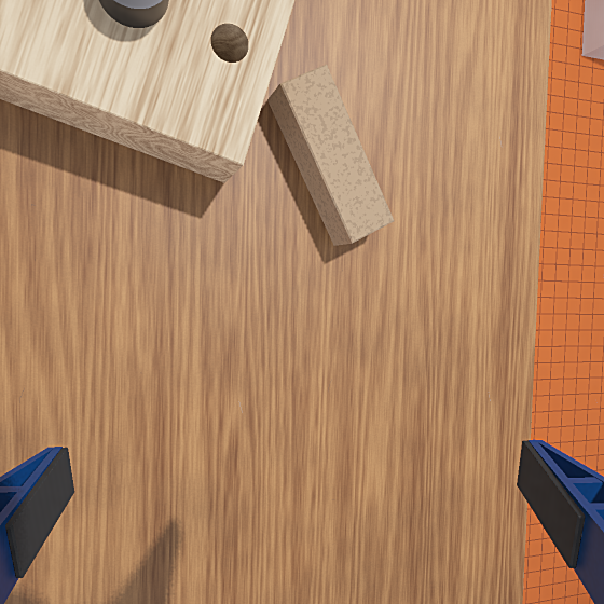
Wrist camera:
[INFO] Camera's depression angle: 72 degrees
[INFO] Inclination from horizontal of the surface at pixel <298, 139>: 90 degrees
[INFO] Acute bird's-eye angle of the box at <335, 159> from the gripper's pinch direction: 64 degrees
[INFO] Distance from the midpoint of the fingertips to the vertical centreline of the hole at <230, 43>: 5.4 in
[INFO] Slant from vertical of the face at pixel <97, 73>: 90 degrees
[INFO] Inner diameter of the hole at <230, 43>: 0.6 in
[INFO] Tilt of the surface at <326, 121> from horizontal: 0 degrees
